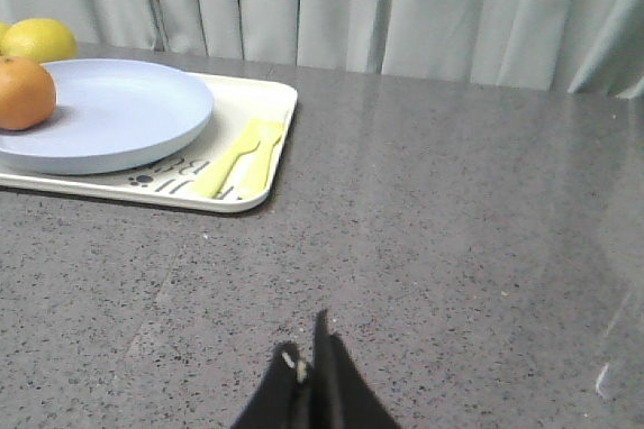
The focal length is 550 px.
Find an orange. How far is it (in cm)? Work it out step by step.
Position in the image: (7, 90)
Edges: (8, 56), (8, 129)
Apparent size = 129 − 56 = 73 px
Physical size ≈ 6.4 cm
Depth = focal length × physical size / apparent size = 550 × 6.4 / 73 = 48.2 cm
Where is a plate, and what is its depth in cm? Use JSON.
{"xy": [127, 112], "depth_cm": 57.4}
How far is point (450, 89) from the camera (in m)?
0.693
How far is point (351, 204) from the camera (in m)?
0.454
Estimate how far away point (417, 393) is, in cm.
30.0
